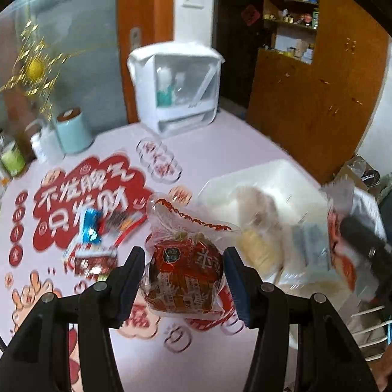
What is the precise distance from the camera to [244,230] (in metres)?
0.33

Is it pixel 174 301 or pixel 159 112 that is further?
pixel 159 112

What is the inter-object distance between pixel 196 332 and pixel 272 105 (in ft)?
7.03

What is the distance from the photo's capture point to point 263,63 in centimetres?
157.4

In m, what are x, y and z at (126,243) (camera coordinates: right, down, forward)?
(-0.133, 0.090, 0.329)

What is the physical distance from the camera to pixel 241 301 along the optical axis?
0.07 m

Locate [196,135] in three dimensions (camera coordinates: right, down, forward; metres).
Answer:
(0.005, -0.205, 0.601)

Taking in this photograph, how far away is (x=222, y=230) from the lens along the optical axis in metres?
0.14

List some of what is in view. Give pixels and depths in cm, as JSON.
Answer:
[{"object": "tabletop", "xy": [212, 145], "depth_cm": 56.6}, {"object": "red snack pack", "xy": [186, 277], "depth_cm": 9.0}]

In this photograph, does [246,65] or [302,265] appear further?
[246,65]

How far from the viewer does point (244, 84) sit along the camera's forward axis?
8.032 feet

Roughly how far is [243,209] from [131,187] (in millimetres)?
260

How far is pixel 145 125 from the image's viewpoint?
0.59m

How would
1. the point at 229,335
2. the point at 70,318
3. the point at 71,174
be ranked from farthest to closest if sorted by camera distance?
the point at 71,174
the point at 229,335
the point at 70,318

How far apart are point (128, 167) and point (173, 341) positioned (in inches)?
16.54

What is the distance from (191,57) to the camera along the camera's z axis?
0.44m

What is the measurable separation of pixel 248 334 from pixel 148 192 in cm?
35.8

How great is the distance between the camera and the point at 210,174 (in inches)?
18.65
